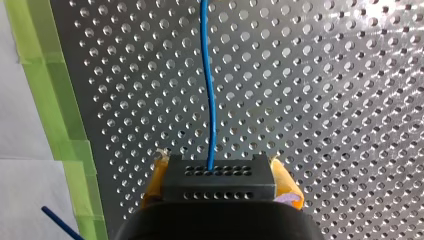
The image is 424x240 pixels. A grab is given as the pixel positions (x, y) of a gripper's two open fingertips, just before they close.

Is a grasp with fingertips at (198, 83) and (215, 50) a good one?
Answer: No

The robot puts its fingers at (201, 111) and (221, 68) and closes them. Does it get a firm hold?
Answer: Yes

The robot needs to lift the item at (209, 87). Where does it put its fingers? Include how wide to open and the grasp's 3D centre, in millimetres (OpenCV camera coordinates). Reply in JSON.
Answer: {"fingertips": [[189, 71], [225, 63]], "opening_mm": 35, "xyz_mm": [-6, -58, 284]}

